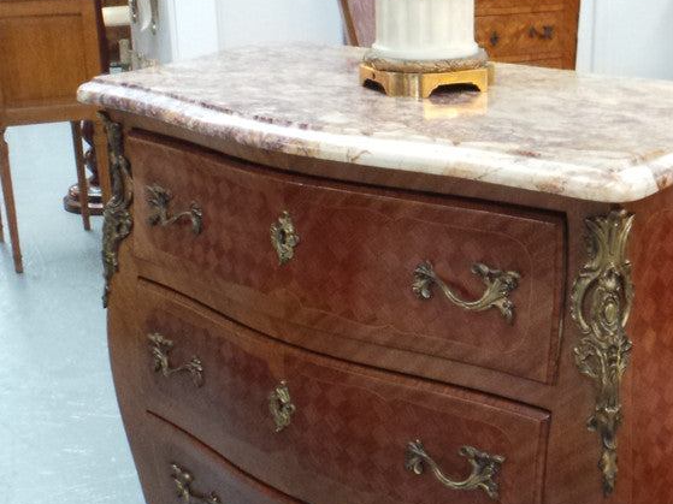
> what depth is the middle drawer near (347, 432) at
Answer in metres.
About 1.79m
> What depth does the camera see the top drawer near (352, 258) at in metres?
About 1.71m
